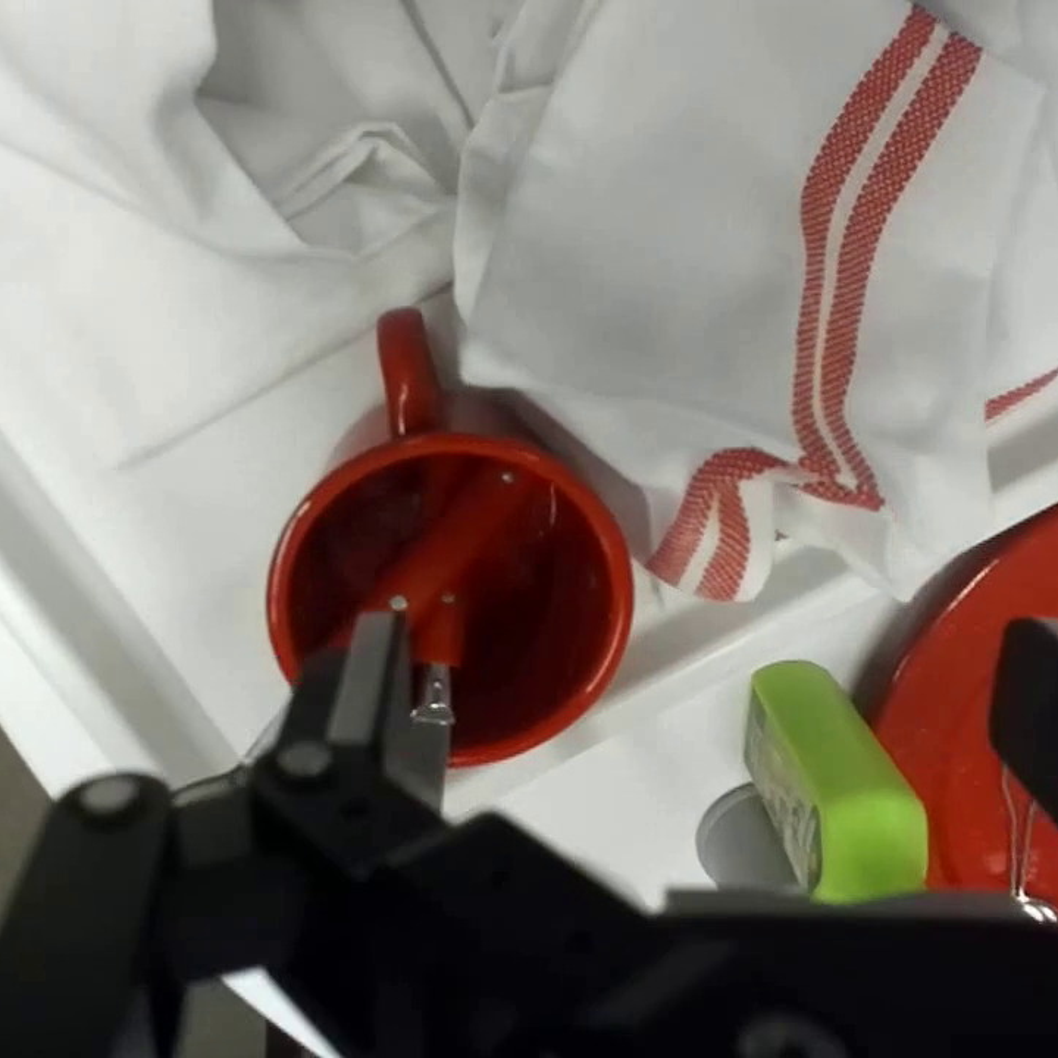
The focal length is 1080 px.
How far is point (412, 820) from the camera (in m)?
0.105
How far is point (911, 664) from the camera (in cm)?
34.9
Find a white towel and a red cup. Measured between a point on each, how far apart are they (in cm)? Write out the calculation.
White towel: at (769, 291), depth ≈ 24.1 cm
Red cup: at (456, 523), depth ≈ 28.8 cm
Difference in the image plane ≈ 8.8 cm
Depth difference = 28.8 − 24.1 = 4.7 cm
Distance = √(difference in the image plane² + depth difference²) = √(8.8² + 4.7²) = 10.0 cm
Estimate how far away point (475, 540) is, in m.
0.287
